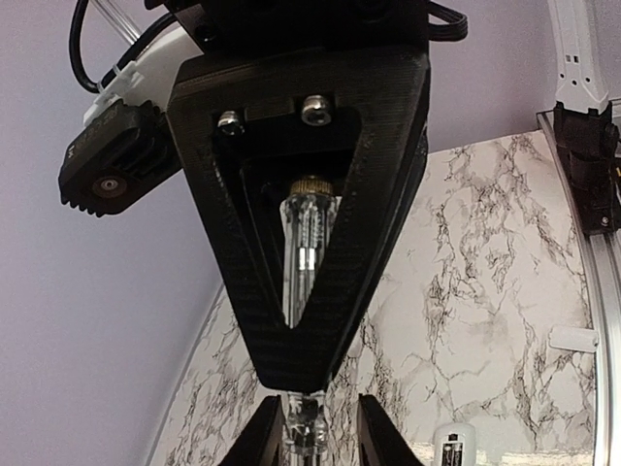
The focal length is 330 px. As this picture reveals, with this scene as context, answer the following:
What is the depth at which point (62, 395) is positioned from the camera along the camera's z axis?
43.2 centimetres

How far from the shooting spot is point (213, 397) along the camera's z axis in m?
0.535

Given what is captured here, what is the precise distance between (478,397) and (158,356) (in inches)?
23.88

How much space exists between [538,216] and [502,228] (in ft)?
0.199

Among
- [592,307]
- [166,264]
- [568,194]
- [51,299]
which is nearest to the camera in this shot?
[592,307]

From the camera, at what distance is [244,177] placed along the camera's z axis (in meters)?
0.088

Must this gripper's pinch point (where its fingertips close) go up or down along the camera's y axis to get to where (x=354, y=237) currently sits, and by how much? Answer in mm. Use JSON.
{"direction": "up", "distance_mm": 54}

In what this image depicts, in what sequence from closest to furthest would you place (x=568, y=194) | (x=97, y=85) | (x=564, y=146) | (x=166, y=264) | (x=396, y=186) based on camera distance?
(x=396, y=186)
(x=97, y=85)
(x=564, y=146)
(x=568, y=194)
(x=166, y=264)

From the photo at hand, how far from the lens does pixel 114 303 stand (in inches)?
21.93

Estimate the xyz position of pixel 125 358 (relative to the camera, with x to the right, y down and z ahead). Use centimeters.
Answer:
(-38.4, 23.9, 55.5)

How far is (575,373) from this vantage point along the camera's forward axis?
0.260 meters

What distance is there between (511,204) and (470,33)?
0.317m

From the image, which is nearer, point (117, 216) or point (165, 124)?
point (165, 124)

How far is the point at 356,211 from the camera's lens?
67 millimetres

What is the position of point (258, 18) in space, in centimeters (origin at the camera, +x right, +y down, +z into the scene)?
(-1.3, -5.1, 6.3)

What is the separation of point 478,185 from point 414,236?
14.5 centimetres

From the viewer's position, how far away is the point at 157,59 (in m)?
0.093

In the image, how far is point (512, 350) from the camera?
1.062 ft

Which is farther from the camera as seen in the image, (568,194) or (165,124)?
(568,194)

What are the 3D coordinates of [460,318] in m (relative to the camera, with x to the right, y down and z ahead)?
(0.187, 0.103, 0.391)

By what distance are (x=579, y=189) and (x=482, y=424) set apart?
0.353 m

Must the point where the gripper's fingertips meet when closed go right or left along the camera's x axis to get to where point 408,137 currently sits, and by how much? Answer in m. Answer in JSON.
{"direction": "right", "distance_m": 0.017}

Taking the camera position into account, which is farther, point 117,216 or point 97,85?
point 117,216

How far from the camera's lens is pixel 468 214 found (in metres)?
0.488

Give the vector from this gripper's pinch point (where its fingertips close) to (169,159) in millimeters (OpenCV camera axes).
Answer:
(-60, -85, 26)

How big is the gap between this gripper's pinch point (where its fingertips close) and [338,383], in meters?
0.368

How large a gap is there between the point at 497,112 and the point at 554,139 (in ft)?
0.448
